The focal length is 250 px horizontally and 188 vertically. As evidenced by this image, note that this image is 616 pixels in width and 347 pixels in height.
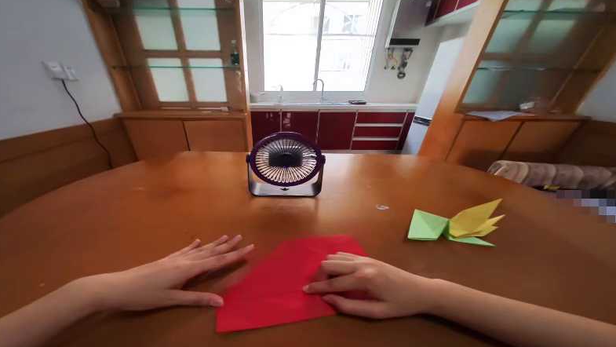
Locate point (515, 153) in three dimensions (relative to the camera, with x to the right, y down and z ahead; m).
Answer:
(1.530, -0.176, 2.088)

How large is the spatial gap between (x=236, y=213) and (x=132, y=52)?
77.78 inches

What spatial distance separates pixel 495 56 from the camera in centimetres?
187.8

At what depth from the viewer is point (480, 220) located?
0.426 meters

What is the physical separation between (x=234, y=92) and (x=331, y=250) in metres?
1.799

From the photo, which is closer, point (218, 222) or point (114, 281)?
point (114, 281)

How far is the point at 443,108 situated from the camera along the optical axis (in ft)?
6.935

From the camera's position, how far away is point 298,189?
573 millimetres

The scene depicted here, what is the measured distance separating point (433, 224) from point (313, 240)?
0.707ft

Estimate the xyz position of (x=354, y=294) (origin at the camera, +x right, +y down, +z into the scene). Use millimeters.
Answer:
(51, 177, 259)

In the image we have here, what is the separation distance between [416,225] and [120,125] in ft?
6.214

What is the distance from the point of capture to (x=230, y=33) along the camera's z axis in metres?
1.673

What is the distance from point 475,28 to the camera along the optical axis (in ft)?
5.823

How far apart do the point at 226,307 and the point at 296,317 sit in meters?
0.077

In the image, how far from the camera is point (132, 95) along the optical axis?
174.5 cm

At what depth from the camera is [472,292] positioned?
0.830ft

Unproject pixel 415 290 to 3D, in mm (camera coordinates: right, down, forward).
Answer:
(107, 156, 244)

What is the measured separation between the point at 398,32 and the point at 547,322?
13.163ft

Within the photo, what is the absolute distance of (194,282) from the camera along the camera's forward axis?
0.923 ft
